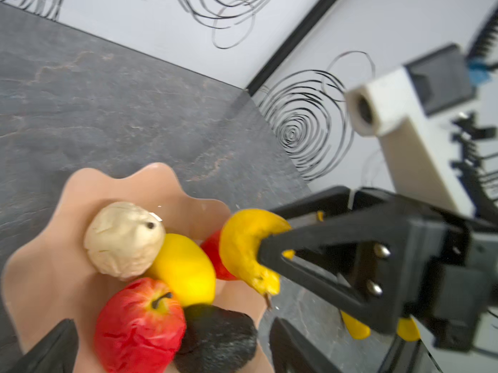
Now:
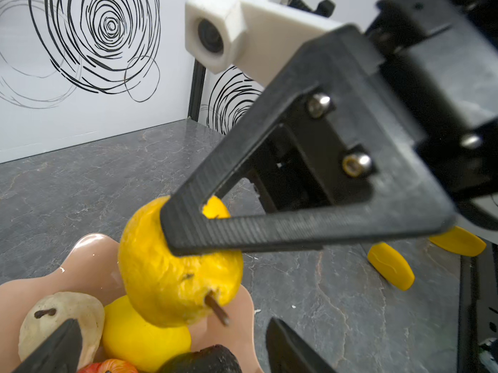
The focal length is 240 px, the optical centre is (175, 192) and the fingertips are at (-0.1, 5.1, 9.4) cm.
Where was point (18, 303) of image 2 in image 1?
[92, 191]
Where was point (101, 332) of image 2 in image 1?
[157, 254]
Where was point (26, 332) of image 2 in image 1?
[109, 224]
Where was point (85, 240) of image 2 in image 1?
[157, 166]
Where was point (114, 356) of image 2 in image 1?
[160, 278]
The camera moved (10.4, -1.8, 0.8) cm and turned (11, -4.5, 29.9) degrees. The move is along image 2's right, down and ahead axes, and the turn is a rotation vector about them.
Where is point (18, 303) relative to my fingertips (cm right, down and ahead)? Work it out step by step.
In image 1: (92, 191)
Lens distortion: small
Corrected for the turn = (92, 191) rotated by (-11, 4.5, -29.9) degrees = (132, 273)
Shift in x = 132 − 18 = 114 px
Pixels from centre = 132 − 175 = -43 px
Depth = (focal length × move right − pixels from centre × move ahead) / shift = (240 × 10.4 − (-43) × 0.8) / 114 = (2496 − (-34.4)) / 114 = 2530.4 / 114 = 22.2 cm
Right of the camera ≈ -14.5 cm
Down from the camera ≈ 9.6 cm
Offset = (right, down, depth) − fingertips = (-14.5, 9.6, 22.2) − (-0.1, 5.1, 9.4) = (-14.4, 4.5, 12.8) cm
Between the fingers? no
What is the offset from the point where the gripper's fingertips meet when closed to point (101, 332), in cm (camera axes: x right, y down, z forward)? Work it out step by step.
In image 1: (157, 254)
Lens distortion: small
Corrected for the turn = (157, 254) rotated by (-11, 4.5, -29.9) degrees = (223, 300)
Shift in x = 223 − 101 = 122 px
Pixels from centre = 223 − 175 = 48 px
Depth = (focal length × move right − pixels from centre × move ahead) / shift = (240 × 10.4 − 48 × 0.8) / 122 = (2496 − 38.4) / 122 = 2457.6 / 122 = 20.1 cm
Right of the camera ≈ -6.2 cm
Down from the camera ≈ 10.9 cm
Offset = (right, down, depth) − fingertips = (-6.2, 10.9, 20.1) − (-0.1, 5.1, 9.4) = (-6.1, 5.8, 10.7) cm
Between the fingers? no
